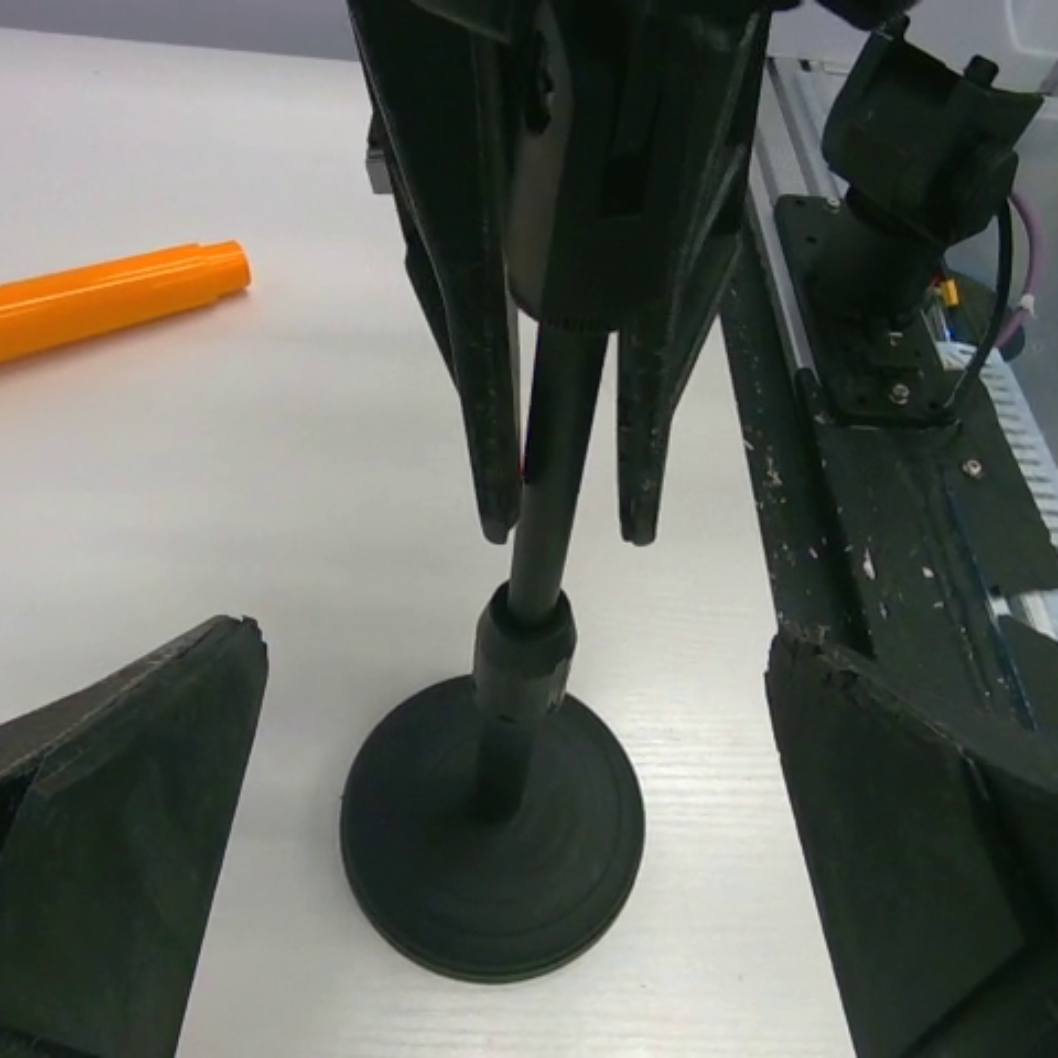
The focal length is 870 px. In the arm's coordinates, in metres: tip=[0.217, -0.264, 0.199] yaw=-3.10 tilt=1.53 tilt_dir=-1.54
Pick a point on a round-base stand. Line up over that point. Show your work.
Round-base stand: pixel (483, 902)
Spot straight below the gripper: (489, 905)
Gap right in the image ≈ -0.002 m
Gap up in the image ≈ 0.001 m
Image right, in the arm's axes = (cos(yaw), sin(yaw)) = (cos(-3.10), sin(-3.10)) = (-0.999, -0.042)
Image up, in the arm's axes = (-sin(yaw), cos(yaw)) = (0.042, -0.999)
Move = gap right × image right + gap up × image up = -0.002 × (-0.999, -0.042) + 0.001 × (0.042, -0.999) = (0.002, -0.001) m
Target = tip + move = (0.217, -0.264) + (0.002, -0.001) = (0.219, -0.265) m
Distance to move = √(0.002² + (-0.001)²) = 0.002 m
Lined up to begin with (within 0.02 m)? 0.002 < 0.02, so yes
